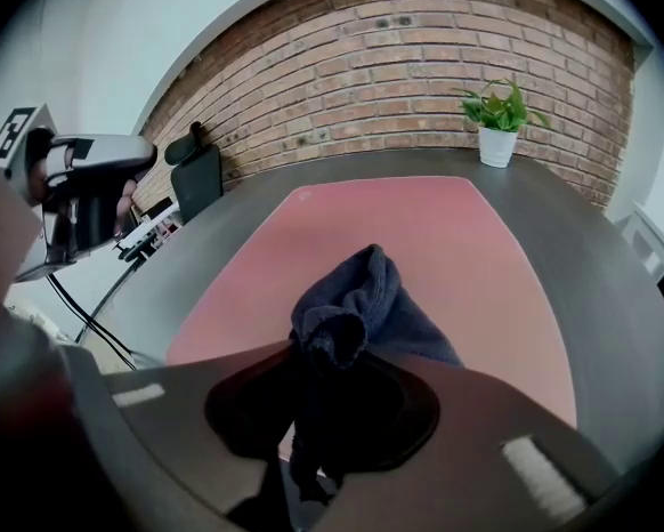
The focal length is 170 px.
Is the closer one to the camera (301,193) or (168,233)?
(301,193)

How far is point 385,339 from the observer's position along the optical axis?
0.124m

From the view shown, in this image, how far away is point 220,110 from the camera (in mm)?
540

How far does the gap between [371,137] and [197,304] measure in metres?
0.692

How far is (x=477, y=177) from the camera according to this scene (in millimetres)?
282

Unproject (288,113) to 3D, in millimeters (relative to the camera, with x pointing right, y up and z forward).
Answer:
(-171, 599, 521)

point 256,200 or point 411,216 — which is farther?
point 256,200

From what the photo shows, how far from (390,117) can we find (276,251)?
593 mm

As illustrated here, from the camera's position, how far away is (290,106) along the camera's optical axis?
498 mm

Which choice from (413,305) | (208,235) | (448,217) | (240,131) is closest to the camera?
(413,305)

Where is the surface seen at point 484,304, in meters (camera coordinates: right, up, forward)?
(0.137, -0.036, 0.126)

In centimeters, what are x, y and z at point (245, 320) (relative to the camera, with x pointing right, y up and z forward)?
(-9.3, -6.0, 17.1)

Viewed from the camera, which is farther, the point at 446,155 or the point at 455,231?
the point at 446,155

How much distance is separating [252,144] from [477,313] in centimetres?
95.2

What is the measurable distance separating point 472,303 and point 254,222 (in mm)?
377

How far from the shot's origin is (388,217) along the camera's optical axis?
0.792 feet

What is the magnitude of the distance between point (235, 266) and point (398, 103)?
0.667 metres

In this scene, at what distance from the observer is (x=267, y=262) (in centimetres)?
23.1

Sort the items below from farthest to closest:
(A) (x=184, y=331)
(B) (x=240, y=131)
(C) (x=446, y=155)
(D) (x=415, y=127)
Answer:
1. (B) (x=240, y=131)
2. (D) (x=415, y=127)
3. (C) (x=446, y=155)
4. (A) (x=184, y=331)

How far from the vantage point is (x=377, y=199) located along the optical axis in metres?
0.285

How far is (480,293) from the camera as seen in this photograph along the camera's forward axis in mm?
133

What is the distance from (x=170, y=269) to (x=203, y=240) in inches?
3.99

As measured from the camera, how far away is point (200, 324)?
0.178m
